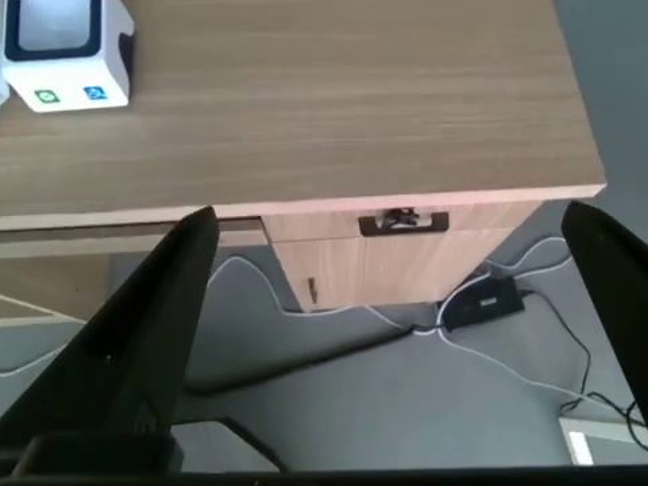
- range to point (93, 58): 39.8 centimetres.
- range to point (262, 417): 106.9 centimetres.
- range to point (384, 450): 104.5 centimetres.
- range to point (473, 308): 111.1 centimetres.
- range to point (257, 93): 46.4 centimetres.
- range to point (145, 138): 43.7 centimetres.
